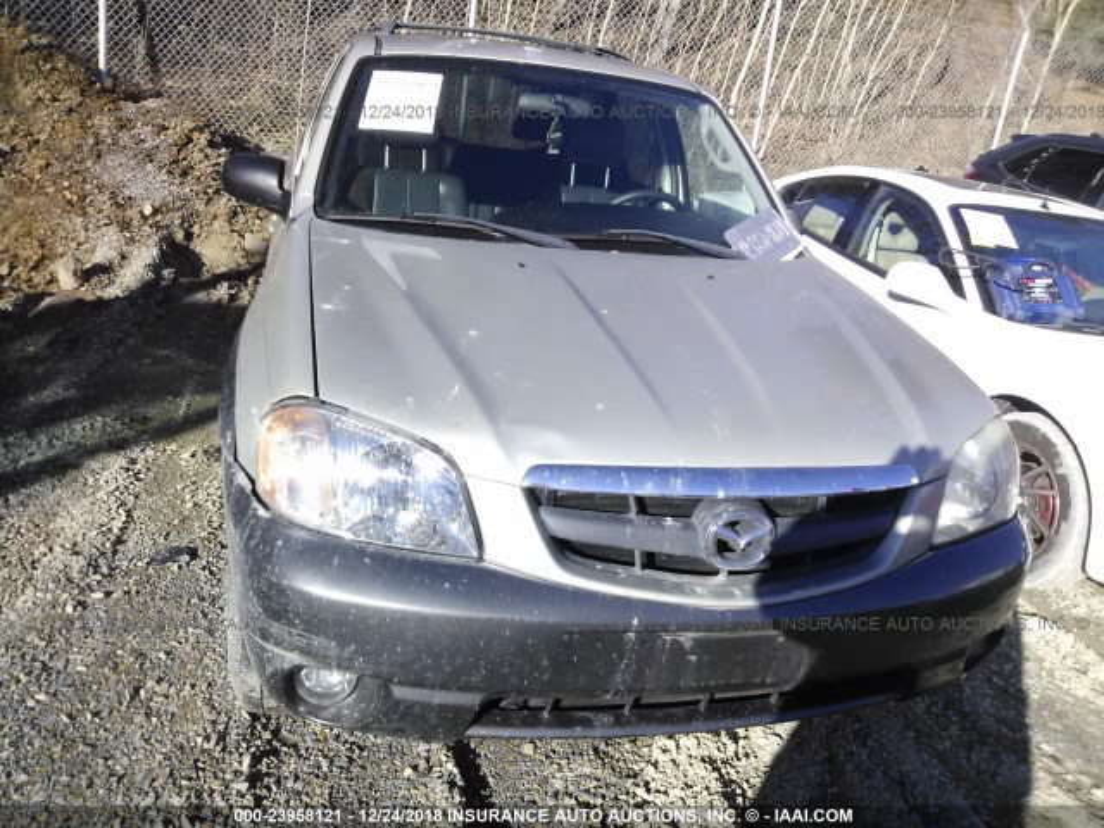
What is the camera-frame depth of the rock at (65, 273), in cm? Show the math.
Edges: (66, 255), (66, 291)
Physical size across the line of sight ~ 21.7 cm
Apparent size = 291 - 255 = 36 px
Focal length ~ 960 px
Distance from the camera = focal length * physical size / apparent size = 960 * 21.7 / 36 = 578.7 cm
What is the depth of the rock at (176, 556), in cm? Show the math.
Edges: (151, 556), (197, 554)
Physical size across the line of sight ~ 15.9 cm
Apparent size = sqrt((197 - 151)**2 + (556 - 554)**2) = 46 px
Distance from the camera = focal length * physical size / apparent size = 960 * 15.9 / 46 = 331.8 cm
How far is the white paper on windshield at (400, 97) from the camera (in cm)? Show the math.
Edges: (363, 101), (439, 101)
Physical size across the line of sight ~ 26.7 cm
Apparent size = 439 - 363 = 76 px
Distance from the camera = focal length * physical size / apparent size = 960 * 26.7 / 76 = 337.3 cm
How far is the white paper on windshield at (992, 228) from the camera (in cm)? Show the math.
Edges: (960, 210), (1017, 247)
Physical size across the line of sight ~ 31.9 cm
Apparent size = sqrt((1017 - 960)**2 + (247 - 210)**2) = 68 px
Distance from the camera = focal length * physical size / apparent size = 960 * 31.9 / 68 = 450.4 cm
